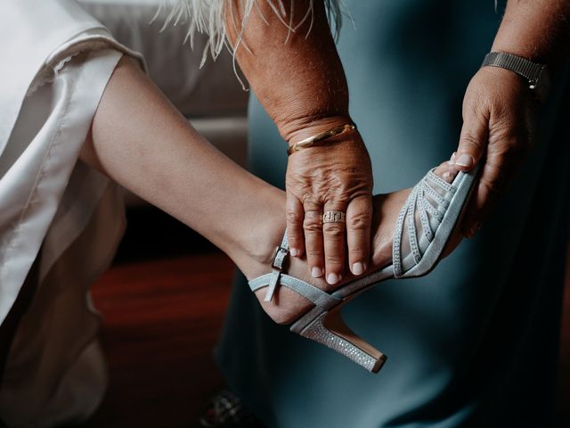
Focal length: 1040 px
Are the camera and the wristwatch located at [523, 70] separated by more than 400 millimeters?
yep
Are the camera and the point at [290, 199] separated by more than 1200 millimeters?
nope
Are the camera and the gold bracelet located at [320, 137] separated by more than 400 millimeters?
yep
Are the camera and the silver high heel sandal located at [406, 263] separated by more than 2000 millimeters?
nope
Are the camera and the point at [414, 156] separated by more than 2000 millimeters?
nope
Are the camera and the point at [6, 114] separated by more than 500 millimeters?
yep
